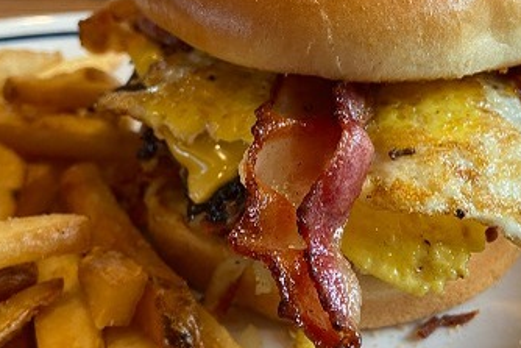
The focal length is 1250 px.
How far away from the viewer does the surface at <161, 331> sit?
29.8 centimeters
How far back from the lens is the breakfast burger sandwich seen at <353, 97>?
31.5 centimeters
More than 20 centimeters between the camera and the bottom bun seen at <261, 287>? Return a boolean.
True
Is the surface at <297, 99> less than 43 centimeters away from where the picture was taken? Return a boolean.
True
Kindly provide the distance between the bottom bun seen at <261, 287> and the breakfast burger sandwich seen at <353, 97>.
5.5 centimeters
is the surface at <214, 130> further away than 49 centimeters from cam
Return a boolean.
False
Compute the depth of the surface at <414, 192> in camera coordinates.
29.9 centimeters
